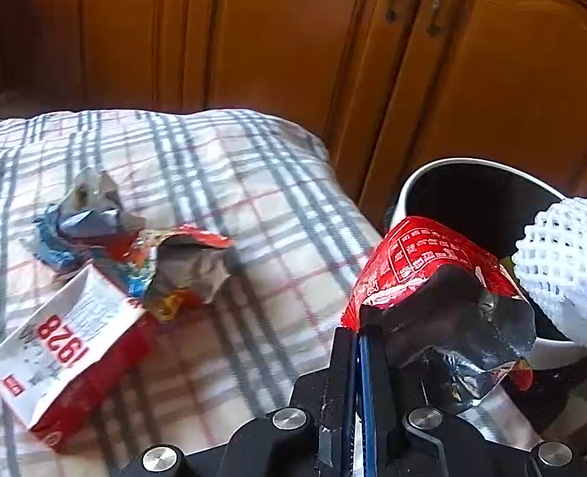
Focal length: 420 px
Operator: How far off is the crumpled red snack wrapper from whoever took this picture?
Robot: Approx. 11 centimeters.
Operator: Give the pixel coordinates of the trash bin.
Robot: (461, 173)
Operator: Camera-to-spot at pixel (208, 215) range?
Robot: Approx. 28 centimeters.
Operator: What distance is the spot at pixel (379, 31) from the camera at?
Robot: Approx. 63 centimeters.
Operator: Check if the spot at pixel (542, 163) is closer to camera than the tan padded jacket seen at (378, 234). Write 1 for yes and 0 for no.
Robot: No tan padded jacket visible.
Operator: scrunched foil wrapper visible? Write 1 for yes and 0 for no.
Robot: 1
